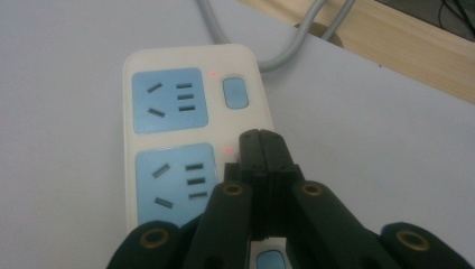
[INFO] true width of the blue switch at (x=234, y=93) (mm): 12
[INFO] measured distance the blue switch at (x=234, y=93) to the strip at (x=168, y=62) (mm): 39
